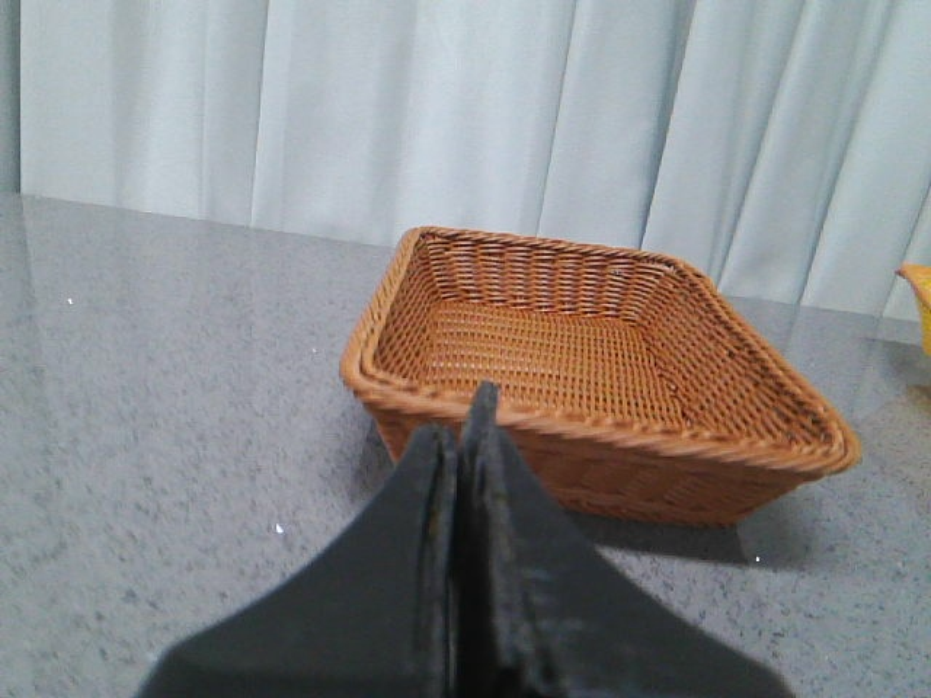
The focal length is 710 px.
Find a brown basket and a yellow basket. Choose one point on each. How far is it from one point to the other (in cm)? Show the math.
Brown basket: at (650, 410), depth ≈ 45.9 cm
Yellow basket: at (909, 272), depth ≈ 65.1 cm
Gap in the image plane ≈ 30.0 cm
Depth gap = 65.1 - 45.9 = 19.2 cm
Total distance = √(gap in the image plane² + depth gap²) = √(30.0² + 19.2²) = 35.6 cm
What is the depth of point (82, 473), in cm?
33.4
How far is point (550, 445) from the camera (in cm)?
31.1
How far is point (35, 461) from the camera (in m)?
0.338
